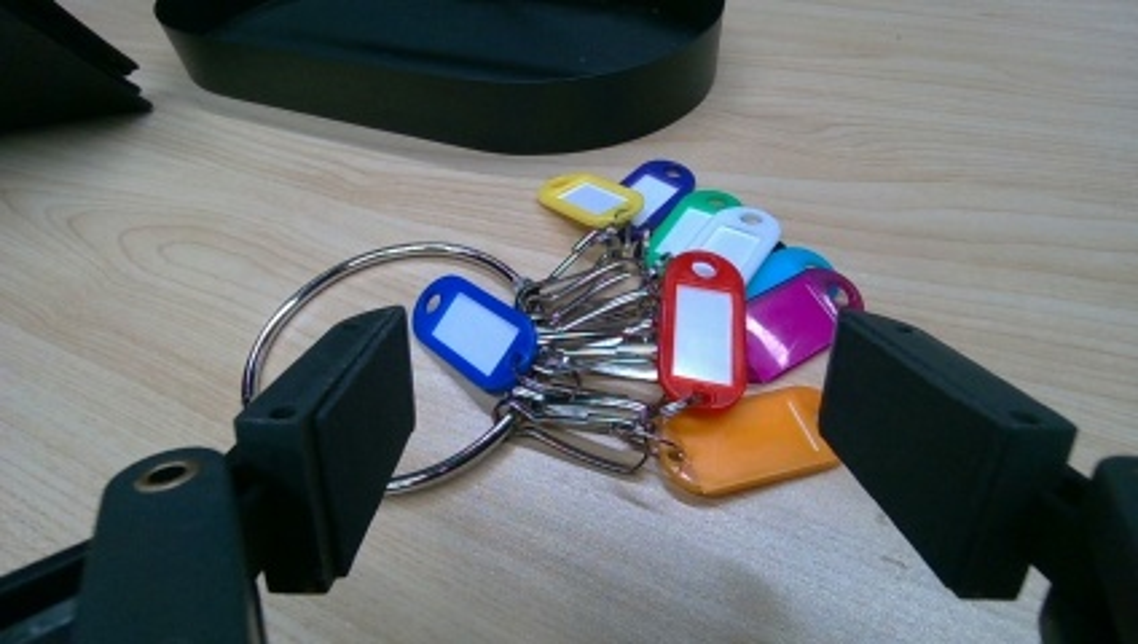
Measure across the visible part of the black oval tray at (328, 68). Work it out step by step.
True span: about 24.3 cm
Opposite edges: (191, 76), (712, 76)
Span in the image = 712 - 191 = 521 px
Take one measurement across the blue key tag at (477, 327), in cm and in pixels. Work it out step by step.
True span: about 2.0 cm
Opposite edges: (451, 362), (498, 300)
Span in the image = sqrt((498 - 451)^2 + (362 - 300)^2) = 78 px
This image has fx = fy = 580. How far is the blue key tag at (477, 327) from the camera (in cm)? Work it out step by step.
Depth = focal length * true span / span in the image = 580 * 2.0 / 78 = 14.9 cm
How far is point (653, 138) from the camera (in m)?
0.23
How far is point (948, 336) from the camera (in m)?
0.16
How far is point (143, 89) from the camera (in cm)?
29.1
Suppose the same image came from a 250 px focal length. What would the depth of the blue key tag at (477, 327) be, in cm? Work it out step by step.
Depth = focal length * true span / span in the image = 250 * 2.0 / 78 = 6.4 cm
